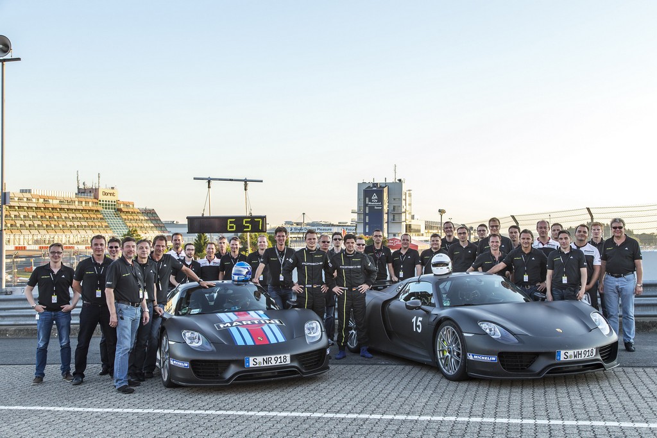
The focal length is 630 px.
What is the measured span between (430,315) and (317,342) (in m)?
1.43

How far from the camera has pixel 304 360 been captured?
708 cm

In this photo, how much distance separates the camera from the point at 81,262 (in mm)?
8117

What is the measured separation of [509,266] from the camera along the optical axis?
32.9 ft

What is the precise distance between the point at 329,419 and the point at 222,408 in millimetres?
1179

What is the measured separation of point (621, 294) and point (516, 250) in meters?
1.58

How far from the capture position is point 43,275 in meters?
8.17

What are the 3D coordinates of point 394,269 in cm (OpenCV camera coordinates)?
(127, 97, 1205)

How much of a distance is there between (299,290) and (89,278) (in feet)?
9.65

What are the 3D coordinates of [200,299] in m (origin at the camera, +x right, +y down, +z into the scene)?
(-1.63, 1.02, 8.03)

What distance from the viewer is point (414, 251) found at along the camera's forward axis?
11797 mm

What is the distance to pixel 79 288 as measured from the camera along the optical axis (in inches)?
321

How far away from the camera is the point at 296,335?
23.9 feet

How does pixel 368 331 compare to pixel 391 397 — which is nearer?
pixel 391 397

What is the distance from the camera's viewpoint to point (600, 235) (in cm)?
1032

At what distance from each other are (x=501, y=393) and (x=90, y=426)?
3.95 m

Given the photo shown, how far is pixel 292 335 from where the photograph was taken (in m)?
7.25

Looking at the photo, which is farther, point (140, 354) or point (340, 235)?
point (340, 235)

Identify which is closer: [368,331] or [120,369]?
[120,369]

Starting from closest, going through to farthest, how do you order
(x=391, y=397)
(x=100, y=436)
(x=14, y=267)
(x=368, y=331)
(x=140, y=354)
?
(x=100, y=436) < (x=391, y=397) < (x=140, y=354) < (x=368, y=331) < (x=14, y=267)

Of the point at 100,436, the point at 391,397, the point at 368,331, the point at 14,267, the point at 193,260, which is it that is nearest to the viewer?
the point at 100,436

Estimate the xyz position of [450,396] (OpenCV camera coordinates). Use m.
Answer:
(1.22, 1.78, 6.34)

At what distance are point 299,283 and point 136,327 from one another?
2.69 metres
